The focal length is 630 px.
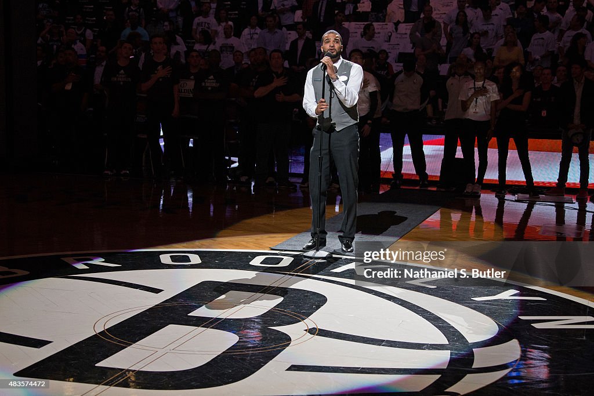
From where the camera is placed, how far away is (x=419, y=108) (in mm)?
9023

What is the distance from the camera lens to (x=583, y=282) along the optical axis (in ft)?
14.1

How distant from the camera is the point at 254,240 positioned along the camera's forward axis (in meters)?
5.39

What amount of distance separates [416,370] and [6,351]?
1747 millimetres

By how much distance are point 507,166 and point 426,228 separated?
173 inches

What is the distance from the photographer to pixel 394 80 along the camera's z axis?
9.35 meters

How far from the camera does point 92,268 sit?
13.8 feet

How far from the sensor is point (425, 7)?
10.2m

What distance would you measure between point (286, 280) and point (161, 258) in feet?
3.47

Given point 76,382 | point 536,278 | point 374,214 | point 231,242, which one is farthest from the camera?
point 374,214

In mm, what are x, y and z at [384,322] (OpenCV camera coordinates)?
(450, 640, 3254)

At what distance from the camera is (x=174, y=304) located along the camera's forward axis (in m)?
3.45

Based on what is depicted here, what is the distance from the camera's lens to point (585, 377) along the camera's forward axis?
264cm

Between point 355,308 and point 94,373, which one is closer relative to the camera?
point 94,373

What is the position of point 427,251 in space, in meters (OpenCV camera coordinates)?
(1.06, 0.44, 5.12)

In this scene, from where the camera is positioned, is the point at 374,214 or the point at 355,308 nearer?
the point at 355,308

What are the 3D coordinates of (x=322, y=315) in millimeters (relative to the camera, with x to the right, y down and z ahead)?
(134, 621, 3350)

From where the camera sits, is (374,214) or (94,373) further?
(374,214)

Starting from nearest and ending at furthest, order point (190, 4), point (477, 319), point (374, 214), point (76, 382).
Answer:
point (76, 382) → point (477, 319) → point (374, 214) → point (190, 4)

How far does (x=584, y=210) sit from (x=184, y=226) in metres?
4.89

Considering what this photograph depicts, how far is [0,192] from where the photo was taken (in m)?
7.78

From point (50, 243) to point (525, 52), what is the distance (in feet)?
25.6

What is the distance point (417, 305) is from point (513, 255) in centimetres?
192
